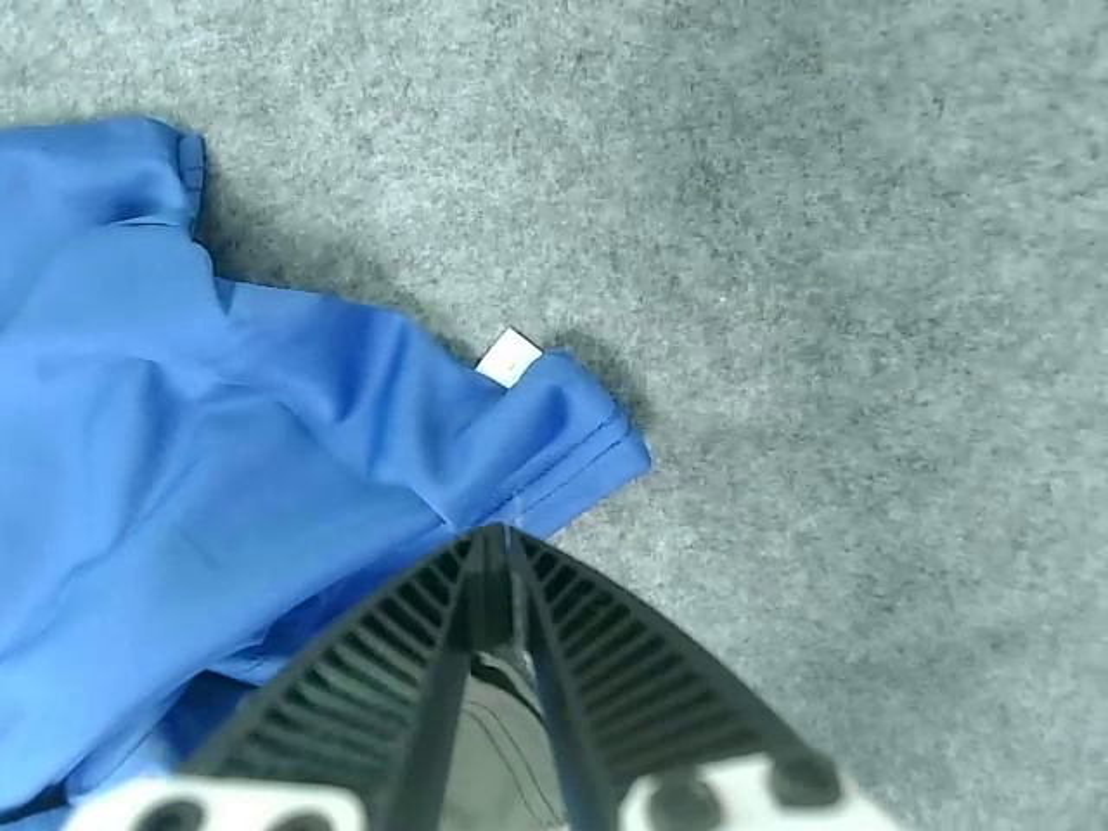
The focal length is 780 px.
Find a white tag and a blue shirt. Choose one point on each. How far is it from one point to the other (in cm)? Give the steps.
White tag: pixel (506, 359), depth ≈ 23.2 cm
Blue shirt: pixel (227, 450), depth ≈ 21.4 cm
Offset across the image ≈ 8.0 cm
Depth offset = 23.2 − 21.4 = 1.8 cm
Total distance = √(offset across the image² + depth offset²) = √(8.0² + 1.8²) = 8.2 cm
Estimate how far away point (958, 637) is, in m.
0.242
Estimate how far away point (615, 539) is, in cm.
24.2
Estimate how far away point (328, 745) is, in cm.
8.3
